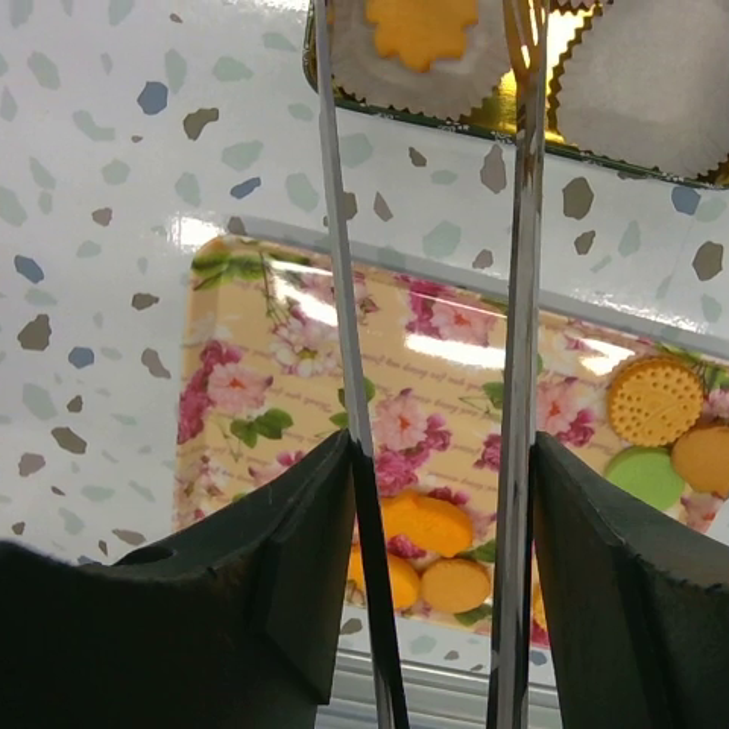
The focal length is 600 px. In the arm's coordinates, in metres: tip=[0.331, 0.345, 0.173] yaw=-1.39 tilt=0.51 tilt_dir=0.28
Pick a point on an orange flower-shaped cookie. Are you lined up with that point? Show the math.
Orange flower-shaped cookie: pixel (421, 31)
Where the gripper would land: (461, 299)
Gap right in the image ≈ -0.016 m
Gap up in the image ≈ 0.112 m
Image right, in the arm's axes = (cos(yaw), sin(yaw)) = (cos(-1.39), sin(-1.39)) = (0.180, -0.984)
Image up, in the arm's axes = (-sin(yaw), cos(yaw)) = (0.984, 0.180)
Move = gap right · image right + gap up · image up = -0.016 · (0.180, -0.984) + 0.112 · (0.984, 0.180) = (0.107, 0.036) m
Target = tip + move = (0.331, 0.345) + (0.107, 0.036) = (0.438, 0.381) m
Length of the move = √(0.107² + 0.036²) = 0.113 m
Lined up (within 0.02 m)? 0.113 ≥ 0.02, so no
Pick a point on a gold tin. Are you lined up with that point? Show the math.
Gold tin: pixel (494, 120)
Where the gripper would land: (461, 299)
Gap right in the image ≈ 0.013 m
Gap up in the image ≈ 0.079 m
Image right, in the arm's axes = (cos(yaw), sin(yaw)) = (cos(-1.39), sin(-1.39)) = (0.180, -0.984)
Image up, in the arm's axes = (-sin(yaw), cos(yaw)) = (0.984, 0.180)
Move = gap right · image right + gap up · image up = 0.013 · (0.180, -0.984) + 0.079 · (0.984, 0.180) = (0.080, 0.001) m
Target = tip + move = (0.331, 0.345) + (0.080, 0.001) = (0.411, 0.346) m
Length of the move = √(0.080² + 0.001²) = 0.080 m
Lined up (within 0.02 m)? 0.080 ≥ 0.02, so no
